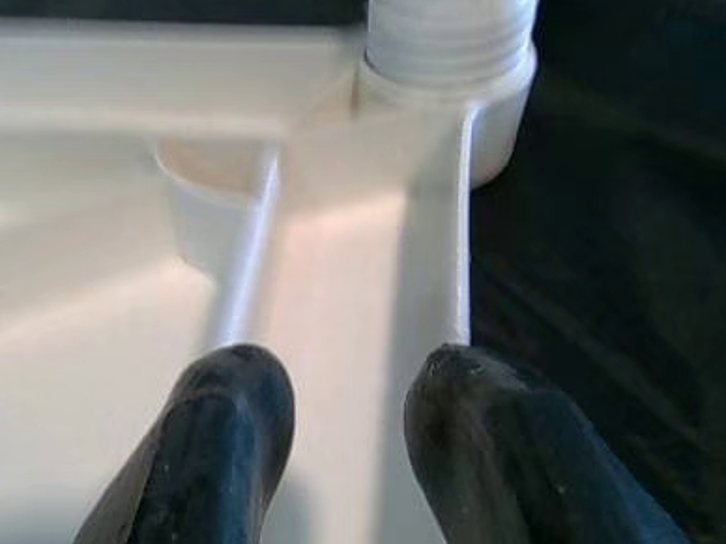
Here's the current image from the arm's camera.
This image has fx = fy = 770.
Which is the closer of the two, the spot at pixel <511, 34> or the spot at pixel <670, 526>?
The spot at pixel <670, 526>.
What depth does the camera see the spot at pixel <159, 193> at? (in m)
0.212 meters.
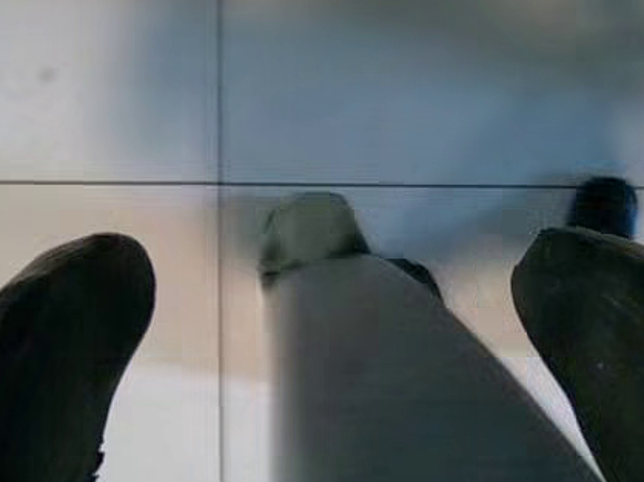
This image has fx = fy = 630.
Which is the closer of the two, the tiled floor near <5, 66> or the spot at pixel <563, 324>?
The spot at pixel <563, 324>.
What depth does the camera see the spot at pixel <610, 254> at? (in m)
0.083 meters.
